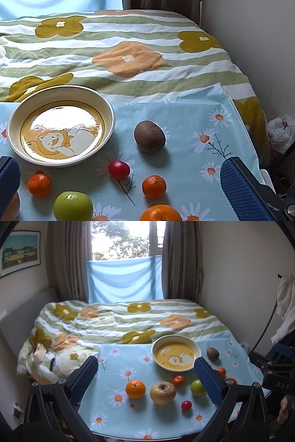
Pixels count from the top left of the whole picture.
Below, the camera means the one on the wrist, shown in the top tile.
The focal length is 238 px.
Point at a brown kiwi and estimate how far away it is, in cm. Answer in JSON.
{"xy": [149, 136], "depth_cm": 39.1}
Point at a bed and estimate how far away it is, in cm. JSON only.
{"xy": [41, 60], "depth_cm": 98.4}
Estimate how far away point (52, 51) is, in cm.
102.9
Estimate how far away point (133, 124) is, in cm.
45.7
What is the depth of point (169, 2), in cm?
151.3
